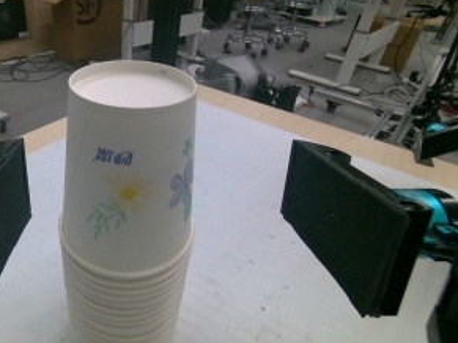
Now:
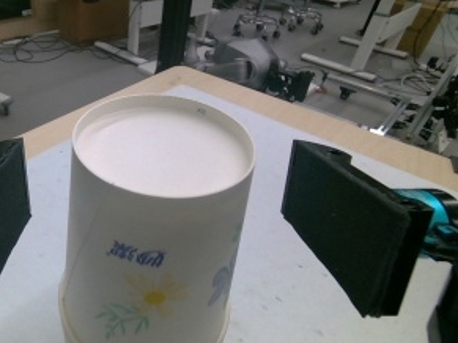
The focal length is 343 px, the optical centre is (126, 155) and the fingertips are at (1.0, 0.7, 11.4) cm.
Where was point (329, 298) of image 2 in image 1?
[297, 260]
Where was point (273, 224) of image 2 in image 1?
[249, 203]
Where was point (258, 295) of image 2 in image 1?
[233, 258]
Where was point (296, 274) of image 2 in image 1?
[268, 243]
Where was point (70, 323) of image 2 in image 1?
[68, 242]
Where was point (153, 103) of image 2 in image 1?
[127, 67]
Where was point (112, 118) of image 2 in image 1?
[97, 77]
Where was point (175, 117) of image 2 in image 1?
[144, 76]
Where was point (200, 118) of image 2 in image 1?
[164, 80]
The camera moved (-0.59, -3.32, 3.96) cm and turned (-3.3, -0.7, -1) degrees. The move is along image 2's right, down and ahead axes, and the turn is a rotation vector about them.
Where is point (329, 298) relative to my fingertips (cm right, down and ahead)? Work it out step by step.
Match in image 1: (297, 260)
Lens distortion: small
Without the rotation = (297, 260) rotated by (3.3, 0.7, 1) degrees = (298, 242)
Shift in y = 242 - 298 = -56 px
Pixels from centre = 242 - 155 = 87 px
Depth = (focal length · move down - pixels from centre · move ahead) / shift = (343 · (-3.32) - 87 · 3.96) / (-56) = (-1138.76 - 344.52) / (-56) = -1483.28 / (-56) = 26.5 cm
Right of the camera ≈ 16.0 cm
Down from the camera ≈ 11.1 cm
Offset = (right, down, depth) - fingertips = (16.0, 11.1, 26.5) - (1.0, 0.7, 11.4) = (15.0, 10.4, 15.1) cm
Is that point where the fingertips would close? no
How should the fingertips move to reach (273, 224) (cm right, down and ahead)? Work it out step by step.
Match in image 1: (249, 203)
Lens distortion: small
Without the rotation = (249, 203) rotated by (3.3, 0.7, 1) degrees = (252, 185)
Shift in y = 185 - 224 = -39 px
Pixels from centre = 185 - 155 = 30 px
Depth = (focal length · move down - pixels from centre · move ahead) / shift = (343 · (-3.32) - 30 · 3.96) / (-39) = (-1138.76 - 118.8) / (-39) = -1257.56 / (-39) = 32.2 cm
Right of the camera = (x - centre x) · depth / focal length = (273 - 126) · 32.2 / 343 = 13.8 cm
Down from the camera = (y - centre y) · depth / focal length = (224 - 155) · 32.2 / 343 = 6.5 cm
Offset = (right, down, depth) - fingertips = (13.8, 6.5, 32.2) - (1.0, 0.7, 11.4) = (12.8, 5.8, 20.8) cm
Is that point where the fingertips would close? no
